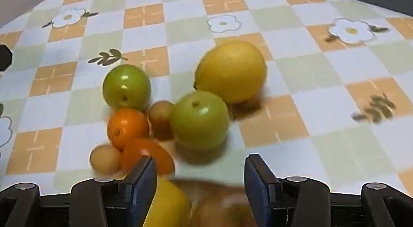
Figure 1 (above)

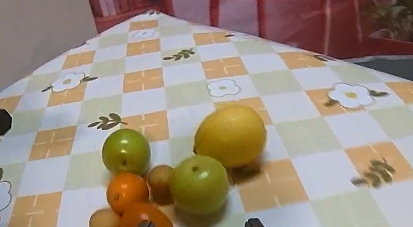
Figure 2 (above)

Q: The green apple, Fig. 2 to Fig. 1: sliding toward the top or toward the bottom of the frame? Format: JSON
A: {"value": "toward the top"}
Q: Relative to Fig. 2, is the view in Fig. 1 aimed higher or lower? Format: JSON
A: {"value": "lower"}
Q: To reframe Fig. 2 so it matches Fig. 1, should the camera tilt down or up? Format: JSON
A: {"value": "down"}
